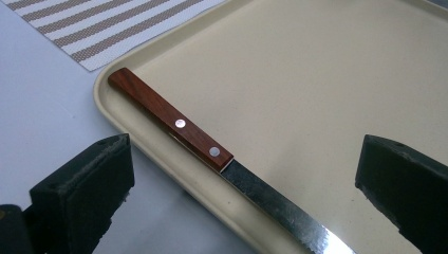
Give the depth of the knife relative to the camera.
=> 11.8 cm.
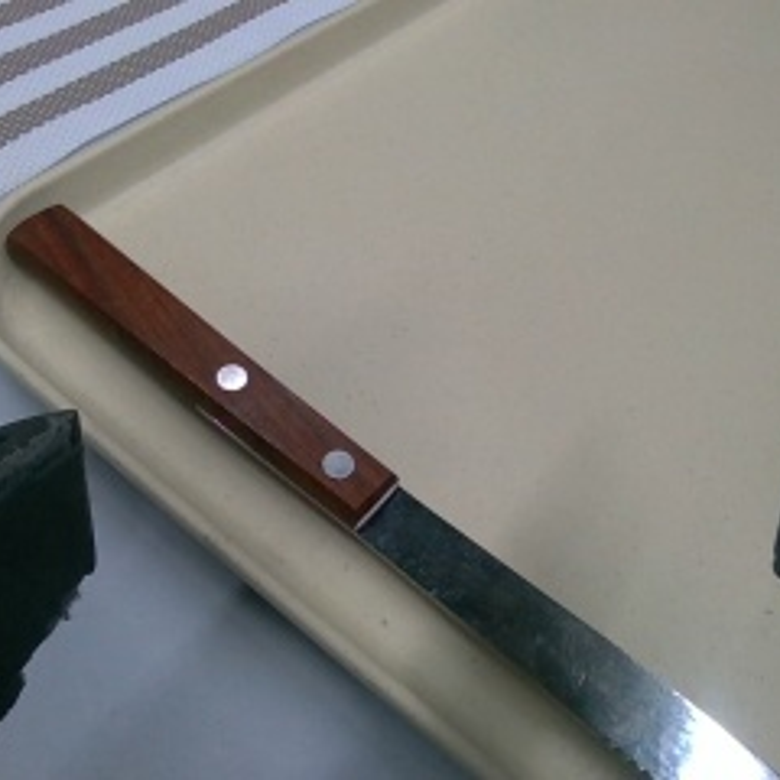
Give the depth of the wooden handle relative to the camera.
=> 13.7 cm.
